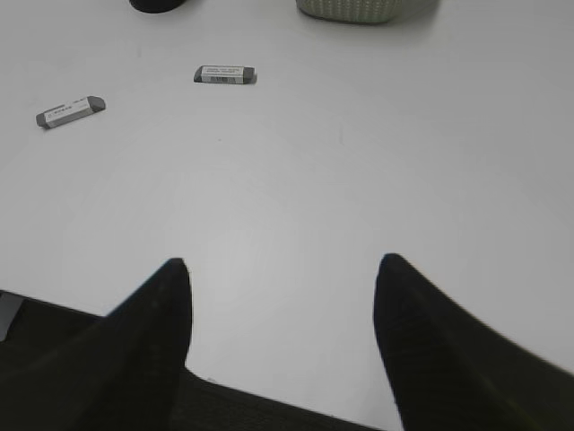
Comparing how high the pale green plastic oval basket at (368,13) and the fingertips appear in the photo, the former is higher.
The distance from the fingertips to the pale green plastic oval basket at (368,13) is 43 cm.
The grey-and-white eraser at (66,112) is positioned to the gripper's left.
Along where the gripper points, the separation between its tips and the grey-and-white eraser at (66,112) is 34 cm.
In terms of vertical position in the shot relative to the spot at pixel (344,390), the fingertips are further up.
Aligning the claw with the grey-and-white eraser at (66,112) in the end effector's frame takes 21 cm left and 3 cm down.
